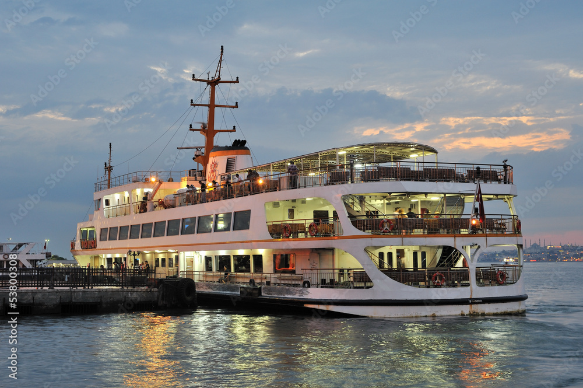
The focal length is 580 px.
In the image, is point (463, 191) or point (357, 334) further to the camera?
point (463, 191)

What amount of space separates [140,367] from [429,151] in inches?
654

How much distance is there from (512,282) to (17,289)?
23769 mm

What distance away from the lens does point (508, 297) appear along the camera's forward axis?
2422cm

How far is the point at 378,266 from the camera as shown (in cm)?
2555

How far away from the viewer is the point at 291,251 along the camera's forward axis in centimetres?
2847

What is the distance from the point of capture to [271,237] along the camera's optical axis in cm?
2816

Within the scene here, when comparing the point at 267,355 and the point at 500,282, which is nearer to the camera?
the point at 267,355

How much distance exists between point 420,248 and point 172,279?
537 inches

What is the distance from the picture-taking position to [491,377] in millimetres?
15297

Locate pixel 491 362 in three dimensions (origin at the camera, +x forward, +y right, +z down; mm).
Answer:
(16812, 5797, 4891)

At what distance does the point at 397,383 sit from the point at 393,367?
145 centimetres

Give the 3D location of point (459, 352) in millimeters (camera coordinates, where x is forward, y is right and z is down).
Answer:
(17969, 5201, 4902)

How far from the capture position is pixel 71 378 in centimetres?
1559

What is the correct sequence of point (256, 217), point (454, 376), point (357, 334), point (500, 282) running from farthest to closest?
point (256, 217) > point (500, 282) > point (357, 334) > point (454, 376)

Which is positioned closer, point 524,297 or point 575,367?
point 575,367

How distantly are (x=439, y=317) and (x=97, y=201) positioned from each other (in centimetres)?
3359

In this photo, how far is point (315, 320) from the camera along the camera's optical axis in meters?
24.5

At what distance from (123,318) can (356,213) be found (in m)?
12.1

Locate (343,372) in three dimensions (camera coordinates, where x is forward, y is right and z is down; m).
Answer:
(15.68, 1.40, 4.83)

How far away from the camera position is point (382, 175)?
24.5 m

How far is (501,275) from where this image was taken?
24438 mm

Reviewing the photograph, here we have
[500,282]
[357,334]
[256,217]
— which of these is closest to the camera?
[357,334]
